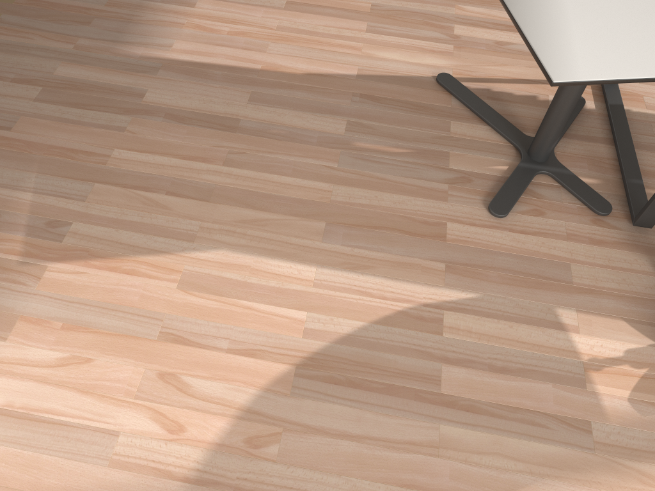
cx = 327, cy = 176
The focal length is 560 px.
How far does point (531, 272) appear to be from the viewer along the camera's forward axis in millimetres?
1853

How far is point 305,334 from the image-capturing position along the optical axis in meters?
1.67

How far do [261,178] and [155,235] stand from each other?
1.38 feet

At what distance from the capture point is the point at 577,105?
2.36 meters

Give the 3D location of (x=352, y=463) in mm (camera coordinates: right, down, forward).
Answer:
(65, 745, 1455)

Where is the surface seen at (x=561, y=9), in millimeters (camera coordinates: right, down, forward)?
(669, -475, 1610)

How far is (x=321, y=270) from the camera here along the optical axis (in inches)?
71.5

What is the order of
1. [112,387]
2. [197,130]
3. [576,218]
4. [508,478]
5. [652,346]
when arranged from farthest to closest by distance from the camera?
[197,130], [576,218], [652,346], [112,387], [508,478]

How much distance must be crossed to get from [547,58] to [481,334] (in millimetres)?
827

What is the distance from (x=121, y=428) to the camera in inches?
58.3

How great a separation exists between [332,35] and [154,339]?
1587 millimetres

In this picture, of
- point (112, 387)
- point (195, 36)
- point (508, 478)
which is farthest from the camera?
point (195, 36)

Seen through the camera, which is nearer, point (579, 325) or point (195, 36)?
point (579, 325)

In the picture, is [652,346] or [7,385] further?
[652,346]

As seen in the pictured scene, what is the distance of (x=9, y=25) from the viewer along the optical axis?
254 cm

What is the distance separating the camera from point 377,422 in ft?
5.00

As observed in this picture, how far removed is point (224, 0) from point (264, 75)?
23.4 inches

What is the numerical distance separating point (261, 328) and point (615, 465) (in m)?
1.02

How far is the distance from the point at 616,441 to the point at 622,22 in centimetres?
115

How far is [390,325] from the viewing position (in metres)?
1.71

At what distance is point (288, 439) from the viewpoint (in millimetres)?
1485

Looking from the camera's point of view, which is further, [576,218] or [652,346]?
[576,218]

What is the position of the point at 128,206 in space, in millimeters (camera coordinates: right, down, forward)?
(-684, 107, 1939)
